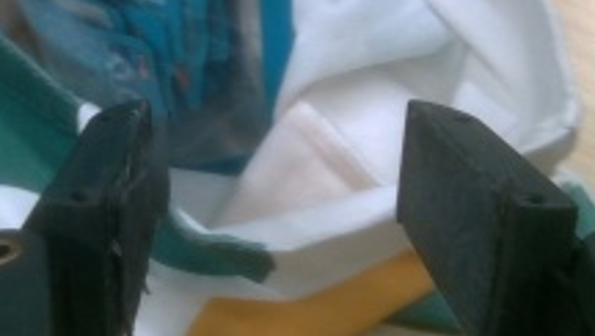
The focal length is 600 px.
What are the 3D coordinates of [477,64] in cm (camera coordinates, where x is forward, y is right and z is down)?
(23.5, 6.8, -4.0)

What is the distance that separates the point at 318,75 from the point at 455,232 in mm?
129

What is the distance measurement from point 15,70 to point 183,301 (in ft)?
0.289

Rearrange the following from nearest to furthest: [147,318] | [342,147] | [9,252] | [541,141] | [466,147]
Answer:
[9,252] < [466,147] < [541,141] < [147,318] < [342,147]

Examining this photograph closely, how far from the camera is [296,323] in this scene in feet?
0.616

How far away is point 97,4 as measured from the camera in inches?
7.43

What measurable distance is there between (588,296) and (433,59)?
0.173 metres

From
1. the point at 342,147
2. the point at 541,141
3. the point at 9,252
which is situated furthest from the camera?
the point at 342,147

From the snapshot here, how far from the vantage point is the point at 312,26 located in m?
0.209

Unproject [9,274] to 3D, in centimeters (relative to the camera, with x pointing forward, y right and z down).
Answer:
(6.0, -3.0, 1.1)

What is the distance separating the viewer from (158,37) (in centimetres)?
19.6

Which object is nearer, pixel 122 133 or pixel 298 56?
pixel 122 133

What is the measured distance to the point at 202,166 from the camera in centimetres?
24.1

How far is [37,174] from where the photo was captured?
0.568 feet

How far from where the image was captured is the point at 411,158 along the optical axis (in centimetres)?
9.8

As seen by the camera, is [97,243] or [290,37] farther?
[290,37]

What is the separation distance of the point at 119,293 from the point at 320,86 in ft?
0.486

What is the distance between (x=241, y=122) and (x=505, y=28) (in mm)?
103

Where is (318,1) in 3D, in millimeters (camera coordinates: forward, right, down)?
(214, 7, -60)

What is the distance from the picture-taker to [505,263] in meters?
0.076

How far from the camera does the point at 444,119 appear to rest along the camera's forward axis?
9.2cm

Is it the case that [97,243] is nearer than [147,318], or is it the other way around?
[97,243]

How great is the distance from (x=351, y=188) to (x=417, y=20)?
68 millimetres
